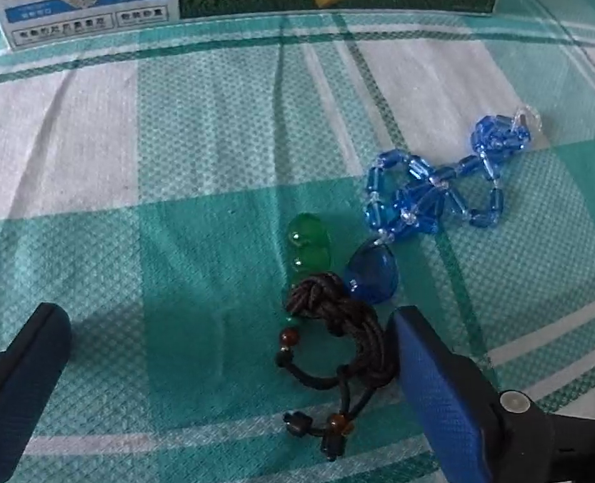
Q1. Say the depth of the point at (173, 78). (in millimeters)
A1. approximately 164 millimeters

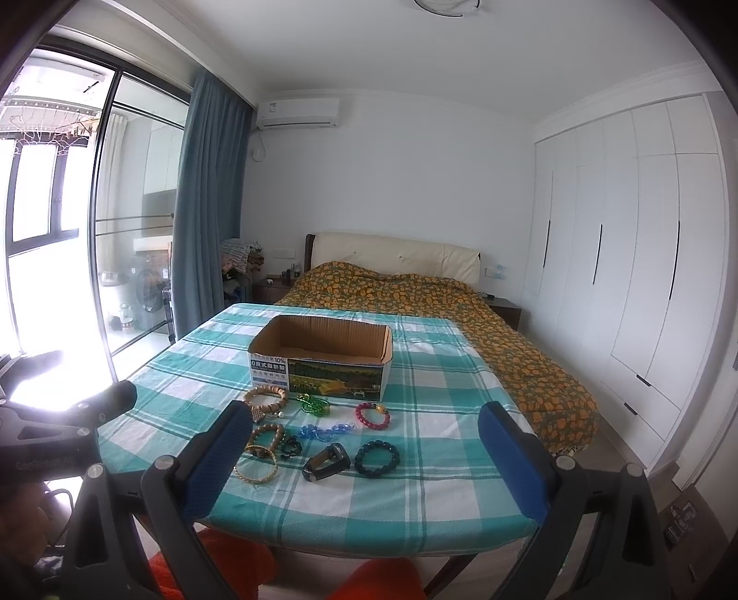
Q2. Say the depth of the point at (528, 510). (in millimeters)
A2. approximately 69 millimeters

